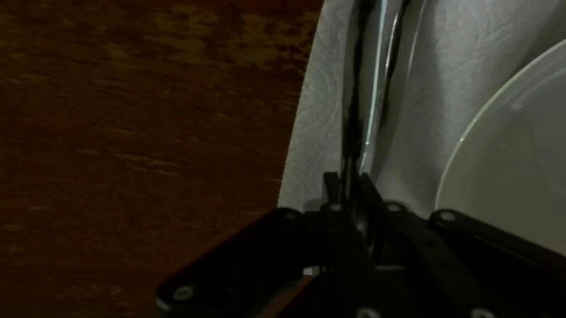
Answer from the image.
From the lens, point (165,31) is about 7.1 inches away.
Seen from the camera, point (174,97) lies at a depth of 7.8 inches.
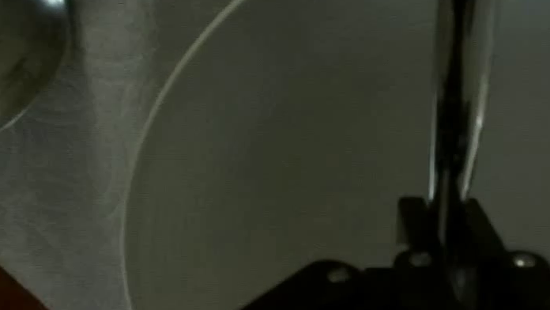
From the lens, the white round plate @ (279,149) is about 6.5 inches away.
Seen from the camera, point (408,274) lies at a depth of 4.7 inches.
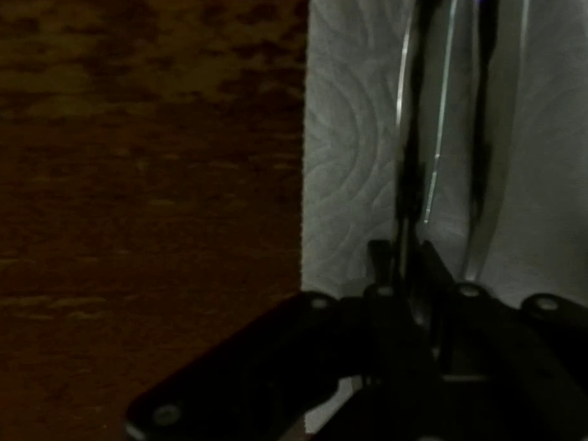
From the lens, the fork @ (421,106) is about 5.6 inches away.
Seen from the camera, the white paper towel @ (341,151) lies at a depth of 5.9 inches.
